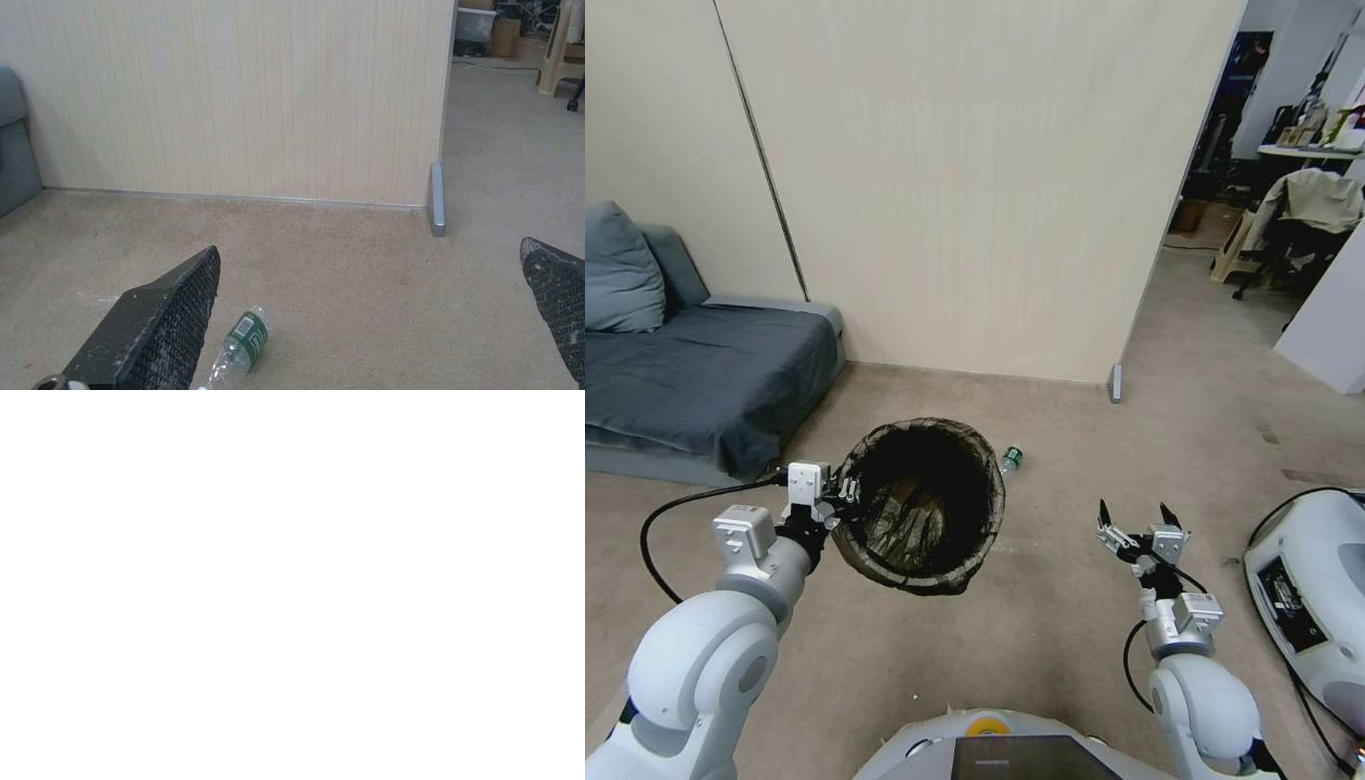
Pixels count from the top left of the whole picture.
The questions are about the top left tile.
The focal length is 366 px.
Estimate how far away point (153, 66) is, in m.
1.011
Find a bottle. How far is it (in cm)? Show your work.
Pixel: (233, 358)
Edge pixels: (218, 354), (247, 372)
Size in pixels = √((247 − 218)² + (372 − 354)²) = 34 px
Physical size ≈ 5.7 cm
Depth = focal length × physical size / size in pixels = 366 × 5.7 / 34 = 61.4 cm
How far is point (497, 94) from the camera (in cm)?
217.6
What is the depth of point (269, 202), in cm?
110.6
